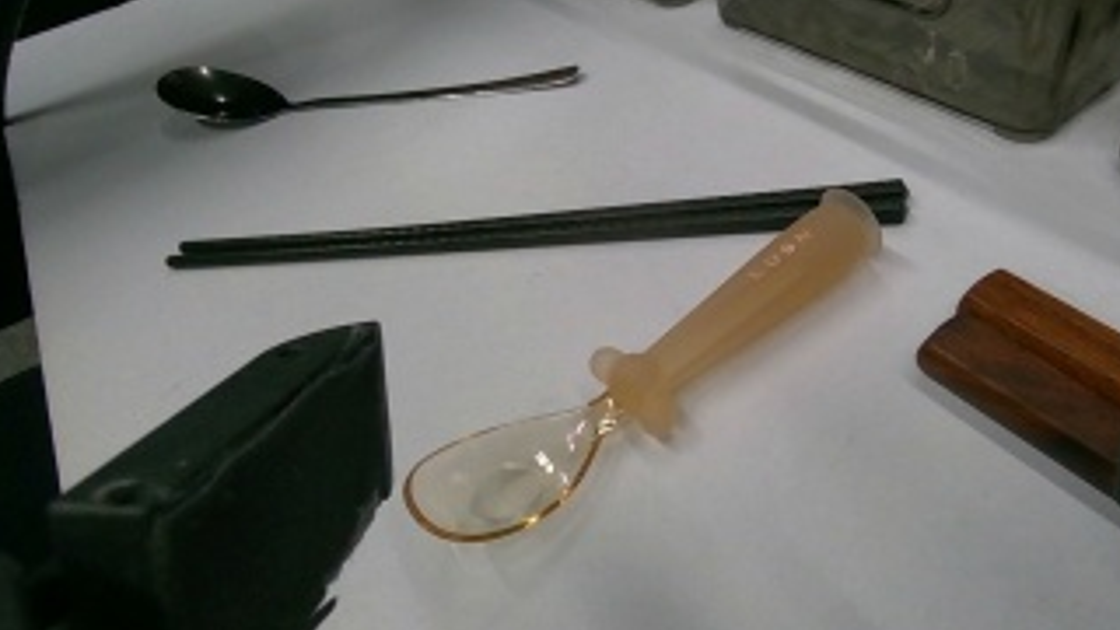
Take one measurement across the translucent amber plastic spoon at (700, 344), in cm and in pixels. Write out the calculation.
Physical size ~ 12.8 cm
Endpoints: (424, 527), (877, 228)
Size in the image = sqrt((877 - 424)**2 + (527 - 228)**2) = 543 px
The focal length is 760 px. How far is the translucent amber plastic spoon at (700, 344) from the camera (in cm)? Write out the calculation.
Distance = focal length * physical size / size in the image = 760 * 12.8 / 543 = 17.9 cm
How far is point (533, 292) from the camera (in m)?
0.22
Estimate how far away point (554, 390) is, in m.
0.19
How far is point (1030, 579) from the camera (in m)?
0.14
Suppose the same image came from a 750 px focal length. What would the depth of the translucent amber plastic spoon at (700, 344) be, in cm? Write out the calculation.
Distance = focal length * physical size / size in the image = 750 * 12.8 / 543 = 17.7 cm
